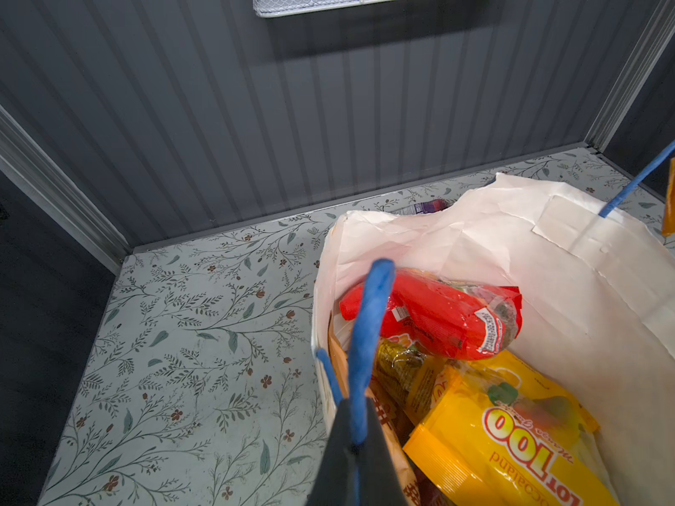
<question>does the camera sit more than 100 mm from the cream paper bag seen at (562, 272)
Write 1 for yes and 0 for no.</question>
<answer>1</answer>
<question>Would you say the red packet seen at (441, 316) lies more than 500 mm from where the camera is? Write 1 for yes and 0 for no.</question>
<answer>0</answer>
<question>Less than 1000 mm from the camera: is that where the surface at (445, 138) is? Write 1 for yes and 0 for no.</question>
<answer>1</answer>
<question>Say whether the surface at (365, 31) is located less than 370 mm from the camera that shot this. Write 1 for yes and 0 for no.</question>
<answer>0</answer>
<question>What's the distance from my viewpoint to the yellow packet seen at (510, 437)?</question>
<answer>About 195 mm</answer>
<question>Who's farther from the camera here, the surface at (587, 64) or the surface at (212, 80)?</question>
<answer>The surface at (587, 64)</answer>
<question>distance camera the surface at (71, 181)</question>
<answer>About 553 mm</answer>
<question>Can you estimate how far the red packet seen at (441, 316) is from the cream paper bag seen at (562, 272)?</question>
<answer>About 126 mm</answer>
